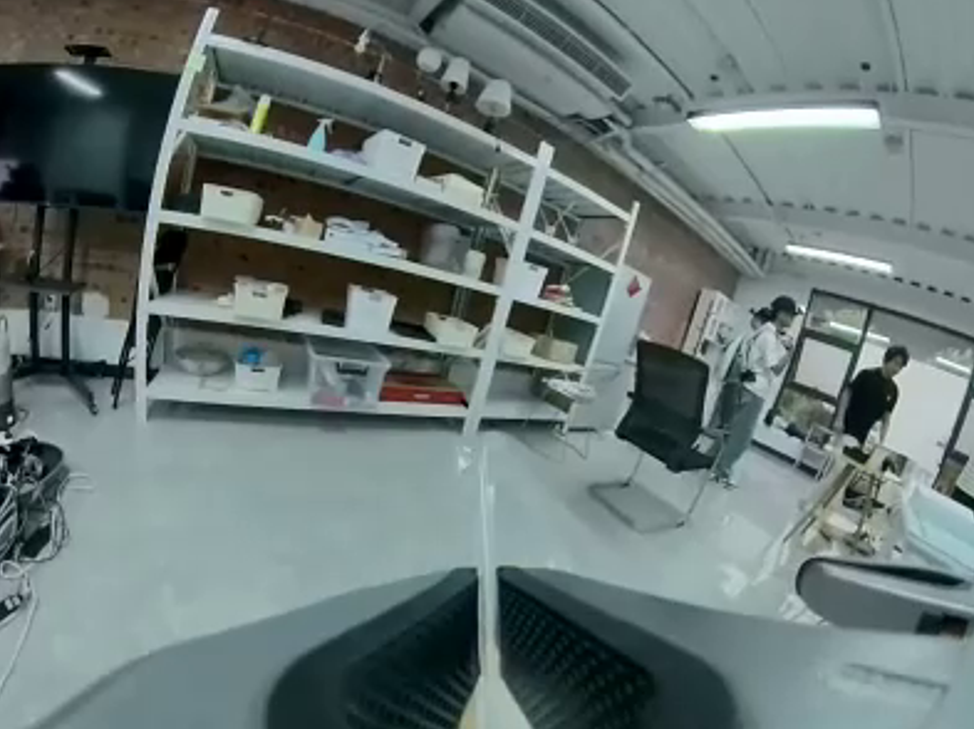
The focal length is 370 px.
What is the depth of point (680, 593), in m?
1.427
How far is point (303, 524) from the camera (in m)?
1.303
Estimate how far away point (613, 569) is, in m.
1.520
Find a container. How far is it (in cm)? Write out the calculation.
Location: (348, 373)
Endpoints: (311, 373), (385, 373)
Span in the image = 385 - 311 = 74 px
Physical span ≈ 39.3 cm
Distance = focal length × physical span / span in the image = 370 × 39.3 / 74 = 196.5 cm
